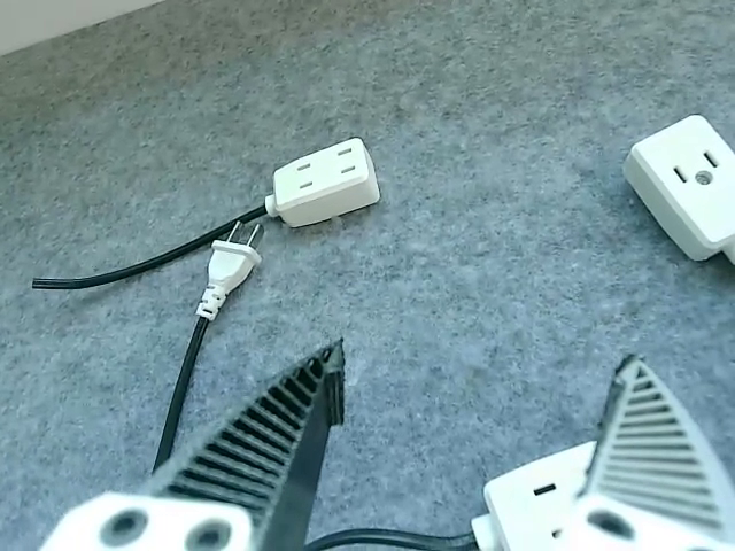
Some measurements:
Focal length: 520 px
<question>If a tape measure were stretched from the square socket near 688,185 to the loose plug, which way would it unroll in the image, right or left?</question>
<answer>left</answer>
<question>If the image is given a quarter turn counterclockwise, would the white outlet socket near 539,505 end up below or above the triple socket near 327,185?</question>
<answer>above</answer>
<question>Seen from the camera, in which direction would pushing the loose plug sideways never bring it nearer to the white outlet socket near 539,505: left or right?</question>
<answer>left</answer>
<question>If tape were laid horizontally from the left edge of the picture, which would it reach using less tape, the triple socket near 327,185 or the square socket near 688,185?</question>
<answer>the triple socket</answer>
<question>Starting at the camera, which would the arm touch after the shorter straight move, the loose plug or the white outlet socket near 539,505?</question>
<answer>the white outlet socket</answer>
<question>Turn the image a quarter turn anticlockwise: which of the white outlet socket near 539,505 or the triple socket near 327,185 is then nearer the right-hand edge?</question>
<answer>the white outlet socket</answer>
